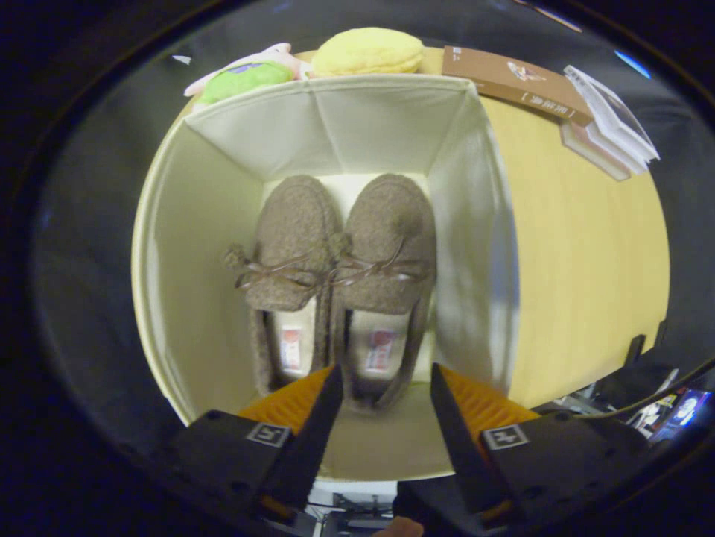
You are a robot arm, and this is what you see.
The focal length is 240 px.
Looking from the camera, how much further away is pixel column 199, row 203 than pixel column 299, row 435? I need it in centimeters. Roughly is fine. Don't use digits. Nine centimetres.
What depth would a depth sensor at the camera report for pixel column 418, row 179? I need it in centimeters. Roughly is fine. Don't use digits. Twenty-three centimetres.
What's the z-distance of pixel column 199, row 205 from the camera? I need it in centimeters. Roughly is fine. Don't use digits. Sixteen centimetres.
what is the distance from camera to pixel column 524, row 404 minus the distance to pixel column 308, row 251
I need it in centimeters. Roughly is fine. Don't use digits. Five centimetres.
